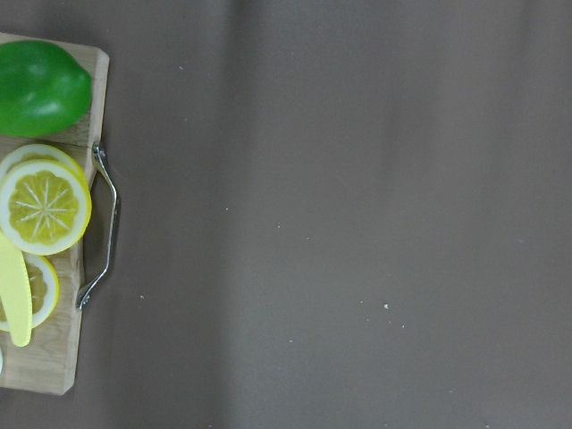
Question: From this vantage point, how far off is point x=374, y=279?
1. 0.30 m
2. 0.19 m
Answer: 1

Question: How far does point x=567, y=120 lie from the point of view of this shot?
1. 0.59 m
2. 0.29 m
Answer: 2

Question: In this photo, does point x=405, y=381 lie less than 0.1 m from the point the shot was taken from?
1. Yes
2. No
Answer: 2

